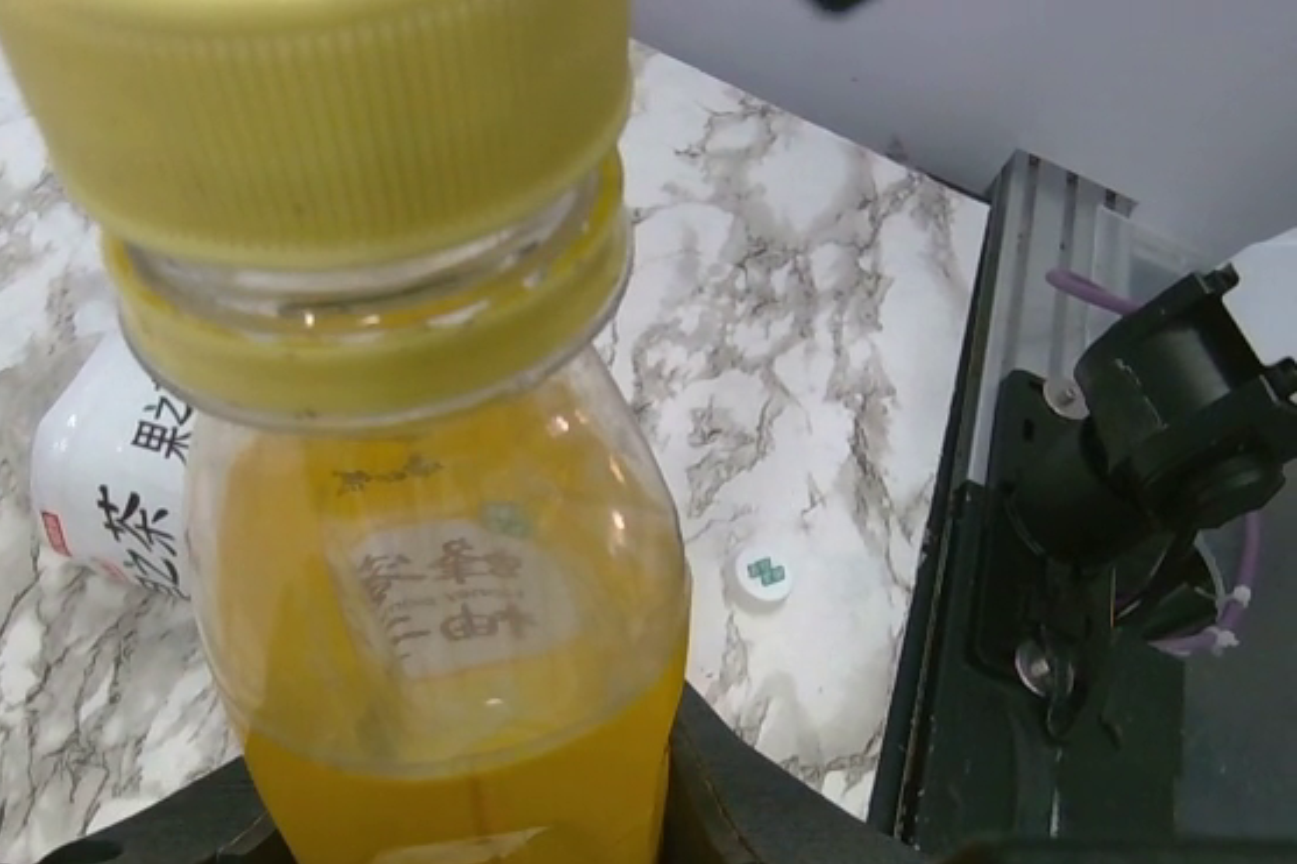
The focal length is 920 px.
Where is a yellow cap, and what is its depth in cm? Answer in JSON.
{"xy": [238, 131], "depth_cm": 4.6}
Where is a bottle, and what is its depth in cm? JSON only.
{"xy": [357, 201], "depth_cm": 5.0}
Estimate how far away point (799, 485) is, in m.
0.460
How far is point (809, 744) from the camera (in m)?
0.395
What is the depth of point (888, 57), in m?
0.603
